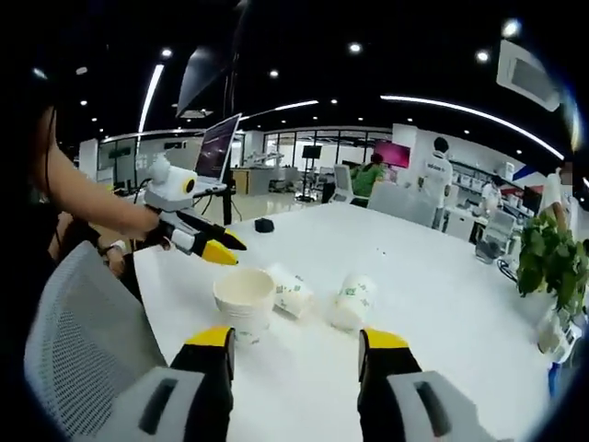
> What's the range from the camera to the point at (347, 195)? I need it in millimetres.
2188 millimetres
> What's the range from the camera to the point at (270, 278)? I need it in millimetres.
235 millimetres
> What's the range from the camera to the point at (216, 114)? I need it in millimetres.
4393 millimetres
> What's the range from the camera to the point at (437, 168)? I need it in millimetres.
1707 millimetres
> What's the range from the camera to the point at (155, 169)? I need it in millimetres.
212 millimetres
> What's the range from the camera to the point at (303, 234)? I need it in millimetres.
681 millimetres
